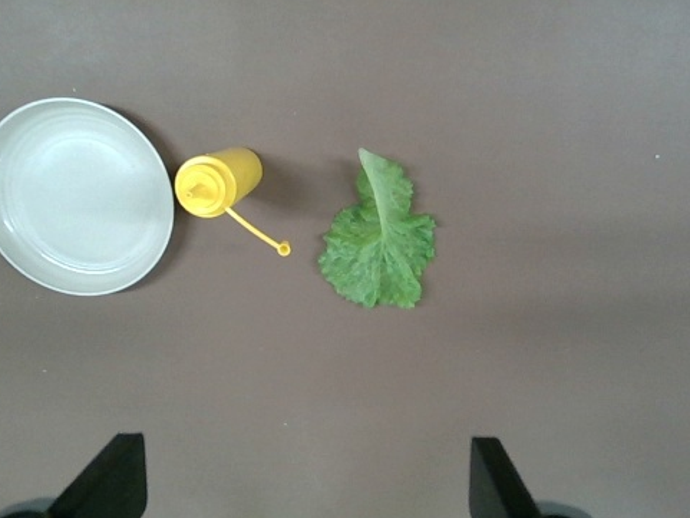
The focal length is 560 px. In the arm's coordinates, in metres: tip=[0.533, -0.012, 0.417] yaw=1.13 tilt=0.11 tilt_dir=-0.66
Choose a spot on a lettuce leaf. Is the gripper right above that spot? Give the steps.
Lettuce leaf: pixel (379, 234)
Going straight down, the gripper lands at: (343, 216)
Gap right in the image ≈ 0.035 m
Gap up in the image ≈ -0.016 m
Image right, in the arm's axes = (cos(yaw), sin(yaw)) = (cos(1.13), sin(1.13)) = (0.427, 0.904)
Image up, in the arm's axes = (-sin(yaw), cos(yaw)) = (-0.904, 0.427)
Move = gap right × image right + gap up × image up = 0.035 × (0.427, 0.904) + (-0.016) × (-0.904, 0.427) = (0.029, 0.025) m
New position = tip + move = (0.533, -0.012) + (0.029, 0.025) = (0.562, 0.013) m
Distance to move = √(0.029² + 0.025²) = 0.038 m
Lined up (within 0.02 m)? 0.038 ≥ 0.02, so no
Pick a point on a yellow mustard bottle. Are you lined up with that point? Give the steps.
Yellow mustard bottle: pixel (217, 182)
Going straight down, the gripper lands at: (343, 216)
Gap right in the image ≈ -0.090 m
Gap up in the image ≈ 0.052 m
Image right, in the arm's axes = (cos(yaw), sin(yaw)) = (cos(1.13), sin(1.13)) = (0.427, 0.904)
Image up, in the arm's axes = (-sin(yaw), cos(yaw)) = (-0.904, 0.427)
Move = gap right × image right + gap up × image up = -0.090 × (0.427, 0.904) + 0.052 × (-0.904, 0.427) = (-0.085, -0.059) m
New position = tip + move = (0.533, -0.012) + (-0.085, -0.059) = (0.448, -0.071) m
Distance to move = √((-0.085)² + (-0.059)²) = 0.103 m
Lined up (within 0.02 m)? 0.103 ≥ 0.02, so no
